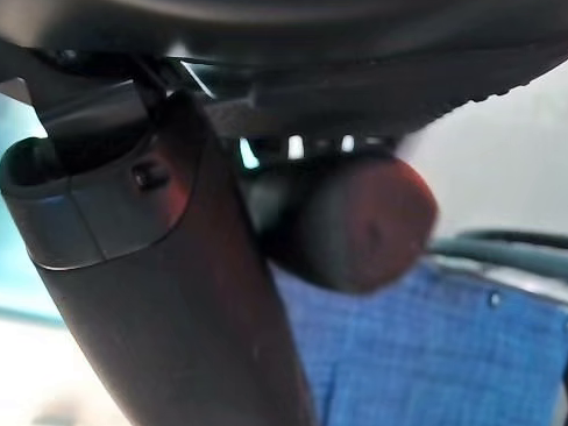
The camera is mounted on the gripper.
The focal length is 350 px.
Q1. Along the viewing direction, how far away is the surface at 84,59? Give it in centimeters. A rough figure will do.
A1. 6 centimeters.

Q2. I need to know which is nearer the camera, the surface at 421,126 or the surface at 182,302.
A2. The surface at 182,302.

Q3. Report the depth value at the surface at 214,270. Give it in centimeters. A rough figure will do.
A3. 6 centimeters.

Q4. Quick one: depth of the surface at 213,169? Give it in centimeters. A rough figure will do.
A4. 6 centimeters.

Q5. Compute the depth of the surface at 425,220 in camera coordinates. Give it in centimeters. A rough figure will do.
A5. 8 centimeters.

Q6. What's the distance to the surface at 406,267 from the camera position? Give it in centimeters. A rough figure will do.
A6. 8 centimeters.

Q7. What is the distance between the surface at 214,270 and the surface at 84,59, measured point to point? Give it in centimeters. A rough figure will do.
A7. 4 centimeters.

